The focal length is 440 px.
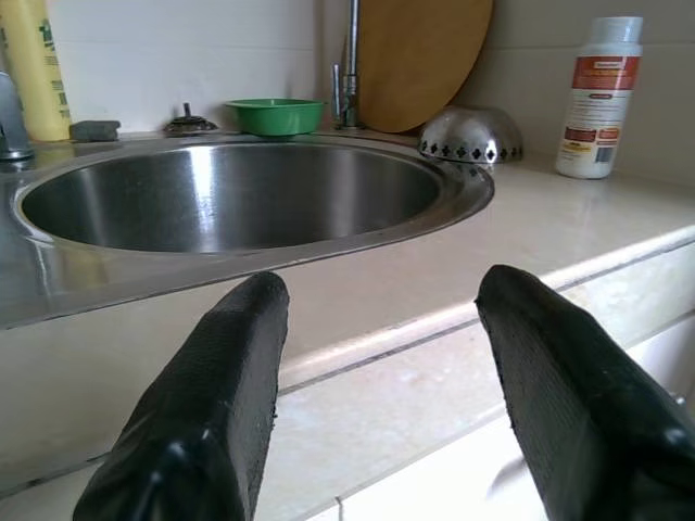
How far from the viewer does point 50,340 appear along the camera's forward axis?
147 mm

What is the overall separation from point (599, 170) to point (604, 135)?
0.032 metres

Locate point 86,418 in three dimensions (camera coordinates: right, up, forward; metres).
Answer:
(-0.069, -0.044, 0.116)

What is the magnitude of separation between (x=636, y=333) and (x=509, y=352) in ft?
0.850

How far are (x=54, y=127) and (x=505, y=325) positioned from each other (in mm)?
601

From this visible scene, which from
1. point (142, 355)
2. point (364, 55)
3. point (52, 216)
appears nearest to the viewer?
point (142, 355)

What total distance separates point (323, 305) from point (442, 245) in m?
0.092

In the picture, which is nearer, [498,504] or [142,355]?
[142,355]

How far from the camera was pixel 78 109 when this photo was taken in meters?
0.567

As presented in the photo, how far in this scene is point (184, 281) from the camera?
190 mm

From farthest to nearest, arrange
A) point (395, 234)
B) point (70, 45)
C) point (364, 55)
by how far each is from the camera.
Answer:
point (364, 55) → point (70, 45) → point (395, 234)

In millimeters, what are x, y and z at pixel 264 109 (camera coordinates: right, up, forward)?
(-107, 190, 579)

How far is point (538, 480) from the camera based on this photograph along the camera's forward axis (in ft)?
0.247

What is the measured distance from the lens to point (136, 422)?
0.199 ft

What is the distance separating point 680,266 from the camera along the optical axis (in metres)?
0.286

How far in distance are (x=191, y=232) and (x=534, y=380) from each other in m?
0.539

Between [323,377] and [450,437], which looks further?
[450,437]

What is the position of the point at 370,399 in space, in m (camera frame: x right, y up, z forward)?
(0.010, -0.058, 0.172)

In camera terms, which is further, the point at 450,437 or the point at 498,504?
the point at 498,504

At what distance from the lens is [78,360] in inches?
5.41

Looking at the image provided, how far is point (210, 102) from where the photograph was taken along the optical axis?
0.651 metres

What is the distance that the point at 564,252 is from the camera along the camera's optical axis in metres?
0.233

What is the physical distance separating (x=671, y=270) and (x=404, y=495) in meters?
0.221
